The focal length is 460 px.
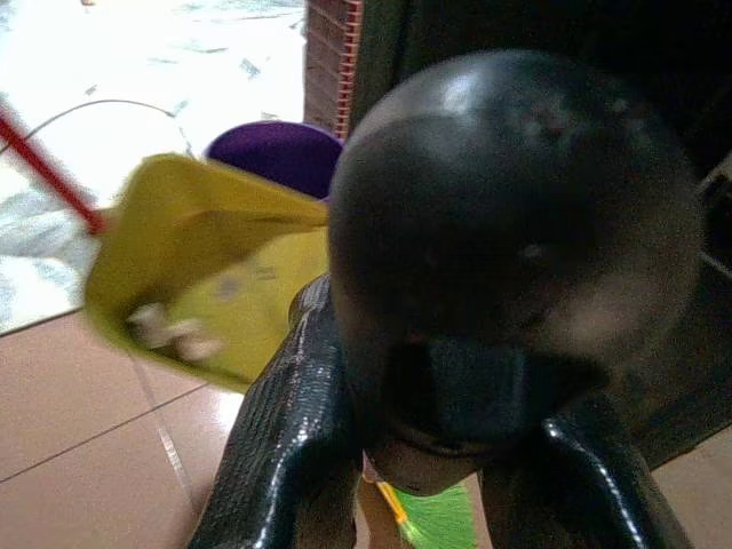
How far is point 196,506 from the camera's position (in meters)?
0.764

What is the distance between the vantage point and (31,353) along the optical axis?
872mm

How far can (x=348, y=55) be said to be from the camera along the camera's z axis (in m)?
0.954

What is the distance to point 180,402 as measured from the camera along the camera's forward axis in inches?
33.81

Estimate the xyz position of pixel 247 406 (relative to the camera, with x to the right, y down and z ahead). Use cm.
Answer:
(-1.6, 1.8, 6.2)

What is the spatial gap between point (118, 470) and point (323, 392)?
89.0cm

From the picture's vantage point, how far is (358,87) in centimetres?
96.9

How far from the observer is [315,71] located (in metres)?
1.085

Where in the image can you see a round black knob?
[515, 219]

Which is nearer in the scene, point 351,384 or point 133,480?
point 351,384

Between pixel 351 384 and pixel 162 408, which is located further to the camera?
pixel 162 408

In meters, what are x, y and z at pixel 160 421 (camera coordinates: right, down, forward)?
(-0.366, 0.274, 0.835)

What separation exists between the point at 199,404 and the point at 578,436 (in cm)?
89.7

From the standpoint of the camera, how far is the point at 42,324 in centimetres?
91.0

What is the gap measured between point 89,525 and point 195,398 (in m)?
0.239

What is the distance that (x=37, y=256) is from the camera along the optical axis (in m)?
1.009

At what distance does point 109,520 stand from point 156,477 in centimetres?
8.4
